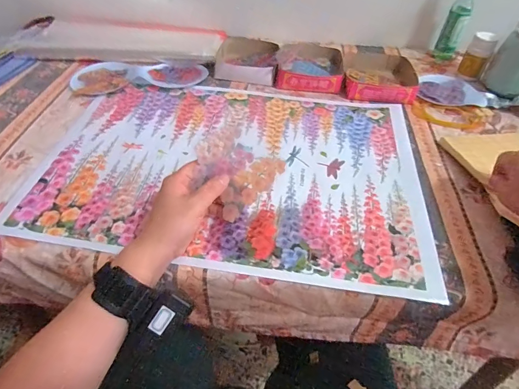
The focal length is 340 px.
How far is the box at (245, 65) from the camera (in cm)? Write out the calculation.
Edge pixels: (215, 57), (275, 65)
Real size ≈ 11.7 cm
Size in the image = √((275 - 215)² + (65 - 57)²) = 61 px
Distance from the camera = focal length · real size / size in the image = 340 · 11.7 / 61 = 65.2 cm
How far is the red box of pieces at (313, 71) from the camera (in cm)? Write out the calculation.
Edge pixels: (276, 70), (343, 70)
Real size ≈ 12.7 cm
Size in the image = 343 - 276 = 67 px
Distance from the camera = focal length · real size / size in the image = 340 · 12.7 / 67 = 64.4 cm
